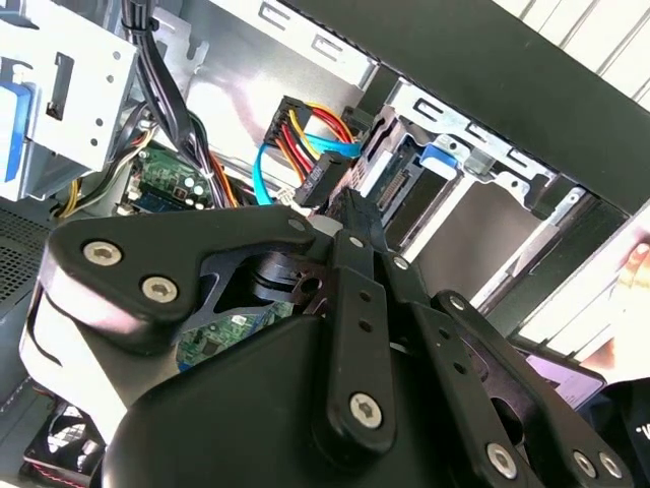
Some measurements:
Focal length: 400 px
Input: closest to cam between point (427, 412) and point (620, 48)? Format: JSON
Output: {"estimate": "point (427, 412)"}
Input: What's the distance from my viewpoint to point (83, 272)? [inches] Format: JSON
Output: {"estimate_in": 2.6}
Input: depth of point (285, 76)
[inches] Format: JSON
Output: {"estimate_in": 12.4}
Input: At what distance from the camera does point (539, 75) appear? [inches] Format: JSON
Output: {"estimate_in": 5.9}
